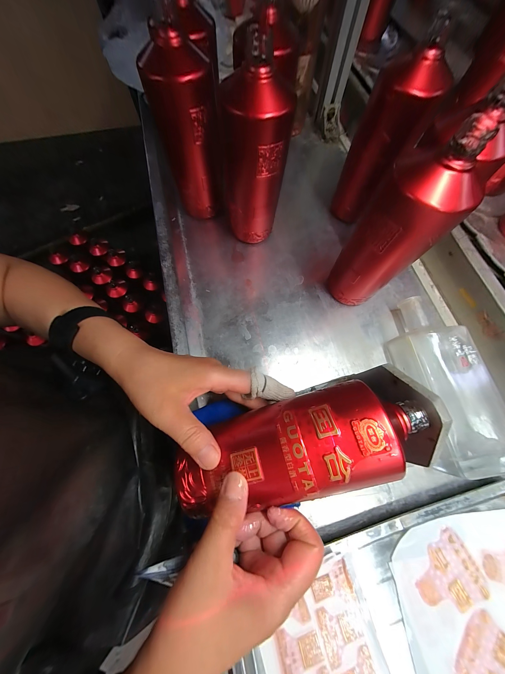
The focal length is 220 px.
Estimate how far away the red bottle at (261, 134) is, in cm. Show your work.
Opposite edges: (257, 24), (257, 243)
Real size ≈ 30.1 cm
Apparent size = 243 − 24 = 219 px
Depth = focal length × real size / apparent size = 220 × 30.1 / 219 = 30.2 cm
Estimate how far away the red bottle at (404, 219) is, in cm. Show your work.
Opposite edges: (328, 277), (496, 134)
Real size ≈ 26.6 cm
Apparent size = √((496 − 328)² + (277 − 134)²) = 221 px
Depth = focal length × real size / apparent size = 220 × 26.6 / 221 = 26.5 cm
